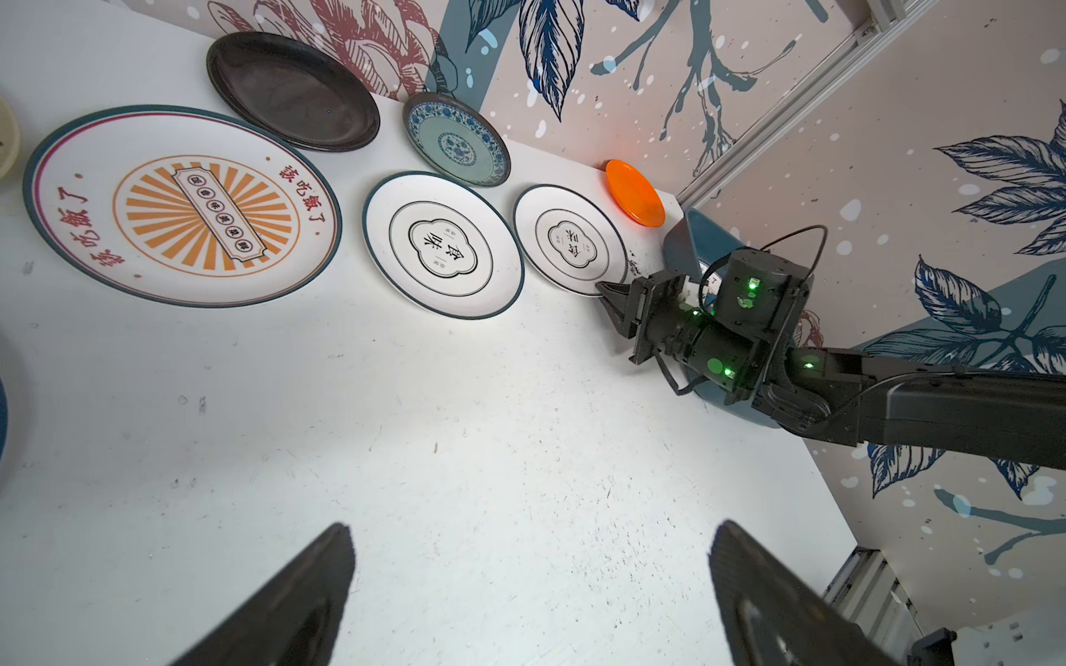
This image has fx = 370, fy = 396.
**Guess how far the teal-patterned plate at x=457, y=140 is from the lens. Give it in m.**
0.511 metres

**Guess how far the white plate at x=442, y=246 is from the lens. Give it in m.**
0.416 metres

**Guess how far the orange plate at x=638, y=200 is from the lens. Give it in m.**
0.733 metres

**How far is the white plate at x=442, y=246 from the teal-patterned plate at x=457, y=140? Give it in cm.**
18.1 centimetres

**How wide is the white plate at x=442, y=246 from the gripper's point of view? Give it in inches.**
7.1 inches

